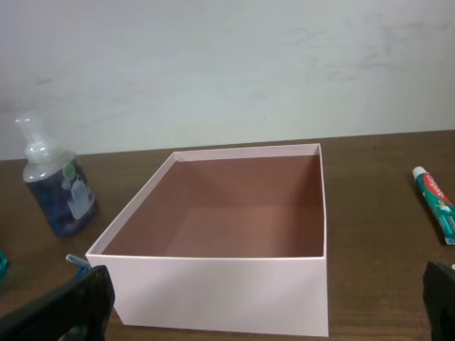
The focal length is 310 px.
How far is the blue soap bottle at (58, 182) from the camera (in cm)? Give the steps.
Physical size ≈ 16.8 cm
Edges: (20, 116), (84, 227)
Size in pixels = √((84 - 20)² + (227 - 116)²) = 128 px
Depth = focal length · physical size / size in pixels = 310 · 16.8 / 128 = 40.7 cm
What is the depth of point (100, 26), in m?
0.57
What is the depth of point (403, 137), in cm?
57.4
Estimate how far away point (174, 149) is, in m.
0.67
